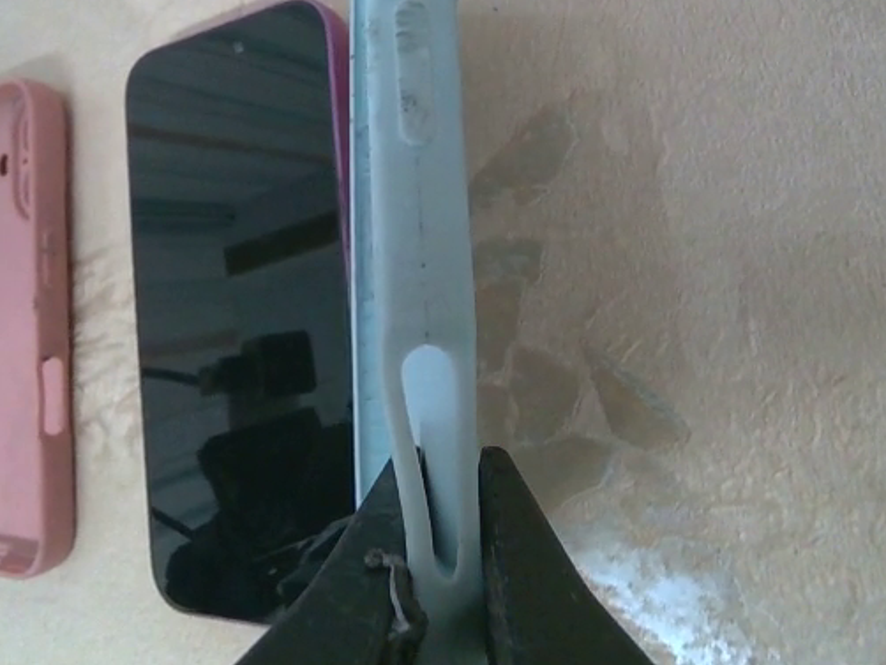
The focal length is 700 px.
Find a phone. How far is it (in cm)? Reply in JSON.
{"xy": [239, 103], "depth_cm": 17.3}
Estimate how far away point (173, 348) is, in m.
0.181
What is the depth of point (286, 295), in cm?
16.4
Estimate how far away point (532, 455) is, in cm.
14.3
